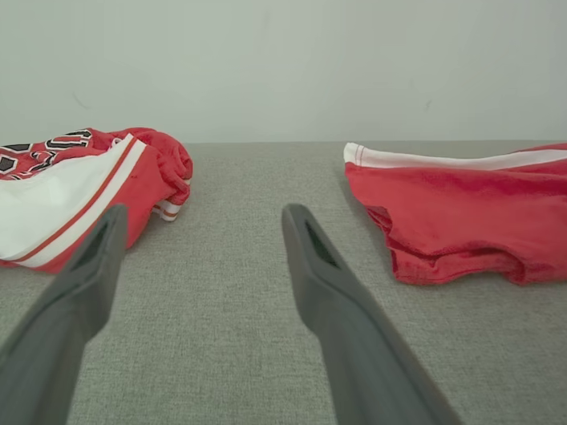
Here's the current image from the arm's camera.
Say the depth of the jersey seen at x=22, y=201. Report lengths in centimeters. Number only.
25.4
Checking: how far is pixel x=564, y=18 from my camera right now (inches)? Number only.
24.4
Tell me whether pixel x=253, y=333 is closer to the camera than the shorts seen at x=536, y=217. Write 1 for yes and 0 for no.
1
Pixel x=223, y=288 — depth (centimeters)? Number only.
25.2
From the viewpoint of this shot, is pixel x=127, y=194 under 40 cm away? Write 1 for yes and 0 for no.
1
